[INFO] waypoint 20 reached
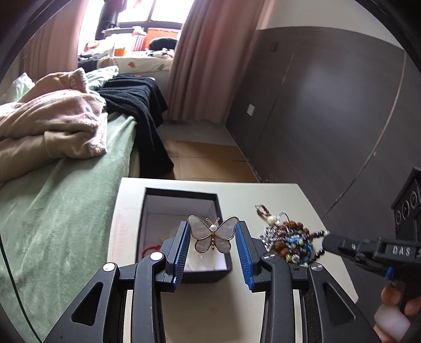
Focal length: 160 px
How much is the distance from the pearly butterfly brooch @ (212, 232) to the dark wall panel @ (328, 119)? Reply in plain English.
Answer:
Around 80.7 centimeters.
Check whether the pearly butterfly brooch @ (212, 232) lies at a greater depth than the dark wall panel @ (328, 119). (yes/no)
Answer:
no
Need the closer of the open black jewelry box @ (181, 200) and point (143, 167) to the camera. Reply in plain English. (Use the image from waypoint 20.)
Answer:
It looks like the open black jewelry box @ (181, 200) is nearer.
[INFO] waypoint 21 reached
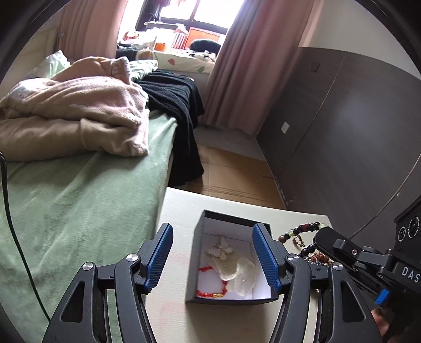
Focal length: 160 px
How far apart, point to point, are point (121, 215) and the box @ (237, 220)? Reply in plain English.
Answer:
It comes to 18.0 centimeters.
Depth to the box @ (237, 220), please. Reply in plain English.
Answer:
It's roughly 22.3 centimeters from the lens.
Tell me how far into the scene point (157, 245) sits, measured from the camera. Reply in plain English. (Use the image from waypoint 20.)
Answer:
Maybe 20.8 centimeters.
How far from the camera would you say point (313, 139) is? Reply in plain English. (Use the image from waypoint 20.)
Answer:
Its depth is about 69.3 centimeters.
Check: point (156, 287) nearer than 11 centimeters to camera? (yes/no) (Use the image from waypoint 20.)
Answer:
yes
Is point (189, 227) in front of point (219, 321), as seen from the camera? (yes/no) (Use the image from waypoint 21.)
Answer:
no
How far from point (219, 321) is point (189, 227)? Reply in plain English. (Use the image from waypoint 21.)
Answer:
The distance is about 15.1 centimeters.
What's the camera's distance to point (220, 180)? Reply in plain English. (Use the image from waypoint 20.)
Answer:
It's about 105.9 centimeters away.
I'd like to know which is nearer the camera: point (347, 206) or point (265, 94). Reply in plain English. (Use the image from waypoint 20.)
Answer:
Point (347, 206), it seems.
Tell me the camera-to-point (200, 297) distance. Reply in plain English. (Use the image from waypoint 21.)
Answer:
It's 12.9 centimeters away.
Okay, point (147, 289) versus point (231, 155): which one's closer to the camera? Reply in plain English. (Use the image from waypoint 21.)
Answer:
point (147, 289)
